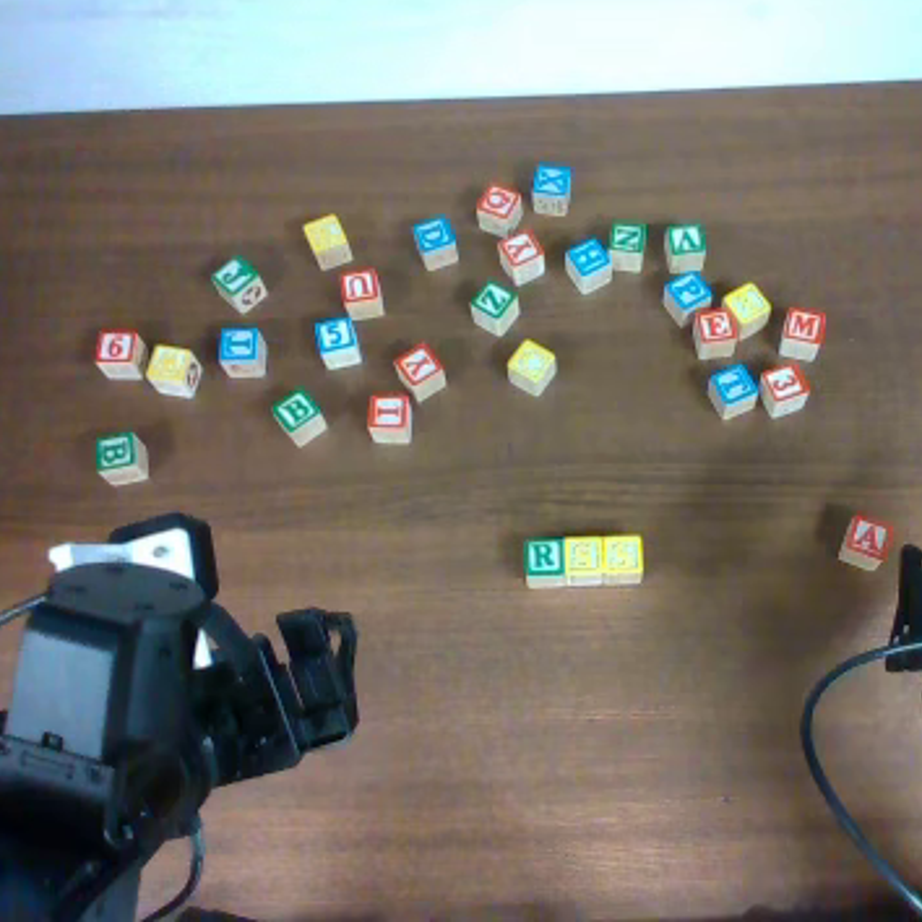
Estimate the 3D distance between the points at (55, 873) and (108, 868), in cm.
2.7
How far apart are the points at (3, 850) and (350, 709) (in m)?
0.199
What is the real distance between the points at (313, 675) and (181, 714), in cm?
10.6
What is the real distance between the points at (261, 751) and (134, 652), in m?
0.137
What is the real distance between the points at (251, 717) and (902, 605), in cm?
41.4
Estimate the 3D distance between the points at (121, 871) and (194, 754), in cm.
9.2
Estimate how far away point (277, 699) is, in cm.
55.7
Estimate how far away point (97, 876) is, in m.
0.412
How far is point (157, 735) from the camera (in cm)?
46.2
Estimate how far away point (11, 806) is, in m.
0.442
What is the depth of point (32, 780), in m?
0.438
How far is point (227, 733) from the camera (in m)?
0.545
